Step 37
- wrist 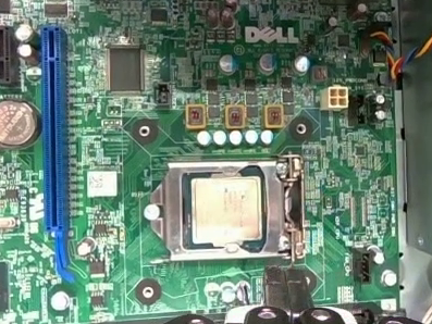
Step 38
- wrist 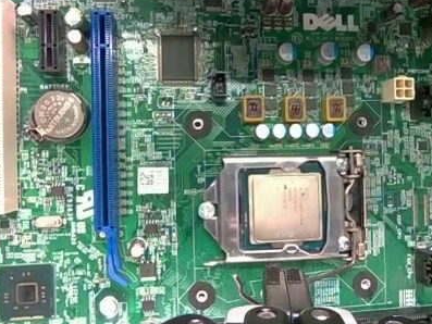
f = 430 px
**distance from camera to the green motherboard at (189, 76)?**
approx. 18.9 cm

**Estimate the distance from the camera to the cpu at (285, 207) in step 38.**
approx. 18.6 cm

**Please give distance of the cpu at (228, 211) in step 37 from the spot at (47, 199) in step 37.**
approx. 7.9 cm

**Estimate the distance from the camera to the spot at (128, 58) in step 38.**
approx. 18.9 cm

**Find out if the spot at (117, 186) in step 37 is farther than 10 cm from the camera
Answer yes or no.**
yes

